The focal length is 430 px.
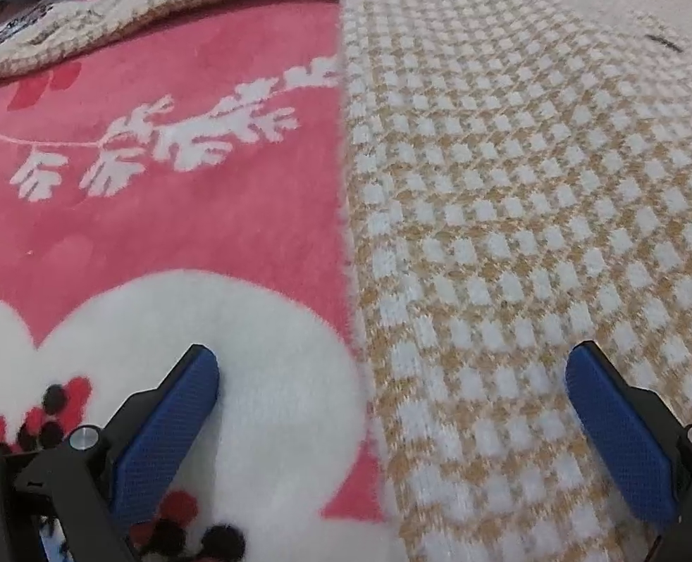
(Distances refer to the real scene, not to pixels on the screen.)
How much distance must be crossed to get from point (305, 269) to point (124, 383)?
0.215 feet

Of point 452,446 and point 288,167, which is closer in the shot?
point 452,446

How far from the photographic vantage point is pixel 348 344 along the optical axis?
11.6 cm

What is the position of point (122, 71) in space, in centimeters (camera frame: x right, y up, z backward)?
(-14.1, 12.2, -21.7)

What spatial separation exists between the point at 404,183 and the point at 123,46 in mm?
236

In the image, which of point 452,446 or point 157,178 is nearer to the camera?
point 452,446

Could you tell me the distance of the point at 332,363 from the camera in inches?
4.44

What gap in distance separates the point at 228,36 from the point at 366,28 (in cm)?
8.6

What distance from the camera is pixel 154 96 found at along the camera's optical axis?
19.5cm

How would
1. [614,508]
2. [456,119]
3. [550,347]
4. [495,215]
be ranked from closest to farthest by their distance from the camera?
[614,508] → [550,347] → [495,215] → [456,119]

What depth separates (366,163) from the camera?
141 mm

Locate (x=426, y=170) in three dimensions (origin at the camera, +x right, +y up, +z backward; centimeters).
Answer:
(2.7, 3.7, -13.9)

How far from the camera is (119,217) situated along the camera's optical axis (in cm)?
14.9

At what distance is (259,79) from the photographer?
192 millimetres

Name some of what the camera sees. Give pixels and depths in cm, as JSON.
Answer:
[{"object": "checked coat", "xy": [600, 218], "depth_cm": 11.6}]

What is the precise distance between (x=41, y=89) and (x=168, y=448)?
28.3 centimetres

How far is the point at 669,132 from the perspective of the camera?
0.371 ft

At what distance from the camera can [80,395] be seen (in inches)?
4.35
